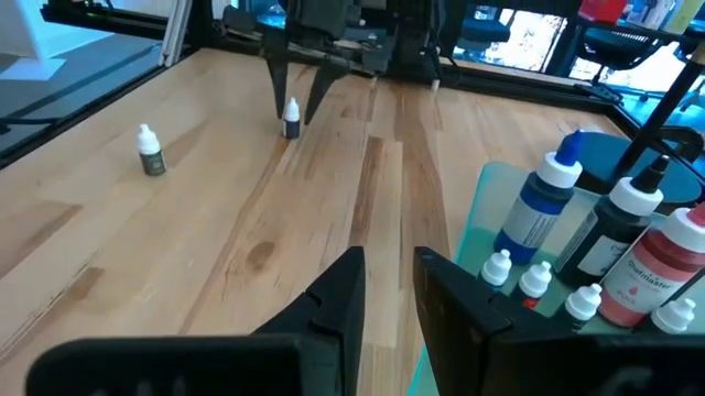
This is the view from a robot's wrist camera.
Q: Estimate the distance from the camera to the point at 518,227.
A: Somewhere near 28.9cm.
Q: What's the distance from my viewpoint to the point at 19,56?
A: It's roughly 240.2cm from the lens.
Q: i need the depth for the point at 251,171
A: It's roughly 36.6cm from the lens.
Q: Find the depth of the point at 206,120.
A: Maybe 43.4cm.
